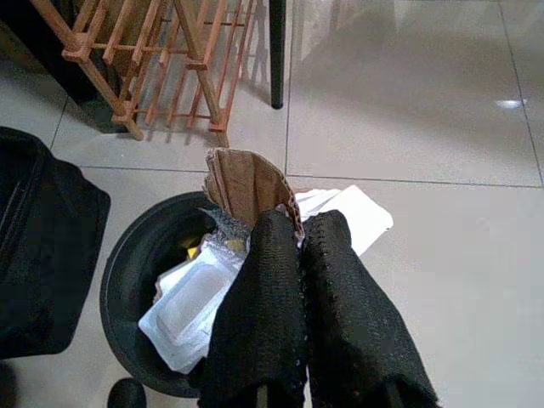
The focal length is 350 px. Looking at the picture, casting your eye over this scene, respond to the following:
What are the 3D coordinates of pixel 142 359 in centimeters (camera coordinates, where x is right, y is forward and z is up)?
(-15.8, 41.3, -19.3)

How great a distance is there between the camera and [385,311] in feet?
0.205

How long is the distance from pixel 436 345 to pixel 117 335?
52.2 cm

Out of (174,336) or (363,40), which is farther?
(363,40)

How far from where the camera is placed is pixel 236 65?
783 millimetres

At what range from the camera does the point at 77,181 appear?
24.19 inches

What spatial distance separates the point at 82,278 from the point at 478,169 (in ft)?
2.684

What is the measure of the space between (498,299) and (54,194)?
79.3cm

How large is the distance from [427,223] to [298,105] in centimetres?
38.1

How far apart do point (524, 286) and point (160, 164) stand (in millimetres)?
759

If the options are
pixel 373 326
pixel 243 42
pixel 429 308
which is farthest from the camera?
pixel 243 42

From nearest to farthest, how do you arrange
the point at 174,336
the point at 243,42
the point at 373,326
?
the point at 373,326 < the point at 174,336 < the point at 243,42

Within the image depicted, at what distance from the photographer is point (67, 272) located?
585 millimetres

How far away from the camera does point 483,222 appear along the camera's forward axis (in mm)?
675

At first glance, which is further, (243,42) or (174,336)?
(243,42)

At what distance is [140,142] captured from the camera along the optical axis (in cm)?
76.5

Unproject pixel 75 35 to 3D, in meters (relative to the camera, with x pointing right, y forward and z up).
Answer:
(-0.301, 0.518, 0.254)

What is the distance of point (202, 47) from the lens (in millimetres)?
502

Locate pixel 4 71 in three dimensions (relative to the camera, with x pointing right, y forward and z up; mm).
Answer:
(-676, 858, 328)

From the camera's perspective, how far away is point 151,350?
17.45 inches

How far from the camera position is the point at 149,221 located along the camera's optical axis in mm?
458

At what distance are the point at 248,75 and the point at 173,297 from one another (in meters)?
0.567

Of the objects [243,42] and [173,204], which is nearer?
[173,204]
